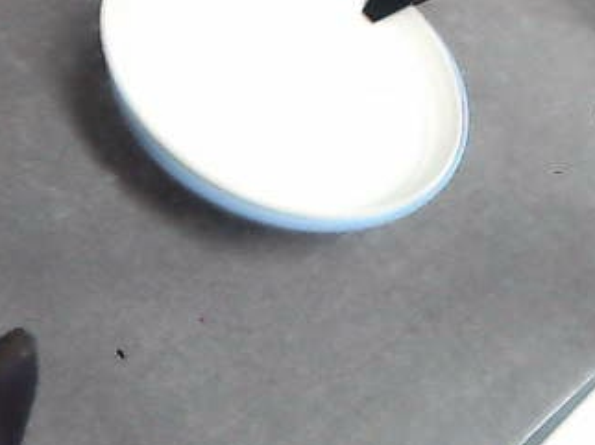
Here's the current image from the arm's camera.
- Is the white plate at column 272, row 63 less than 0.2 m away from where the picture was taken? True or false?
- False.
- What's the depth to the surface at column 509, row 287? A rough figure will do.
- 0.50 m.
- Tell me how far into the scene the surface at column 61, row 8 sits, measured from the camera. A rough figure will do.
- 0.54 m.
- What depth does the camera see the surface at column 355, row 85 at? A rough figure will do.
- 0.51 m.
- Q: distance between the surface at column 61, row 8 and the white plate at column 272, row 63? A rough figure will do.
- 0.15 m.
- the camera and the surface at column 468, row 15 more than 0.4 m apart? True or false?
- True.
- Who is nearer to the camera, the surface at column 213, row 314 or the surface at column 566, row 10?
- The surface at column 213, row 314.
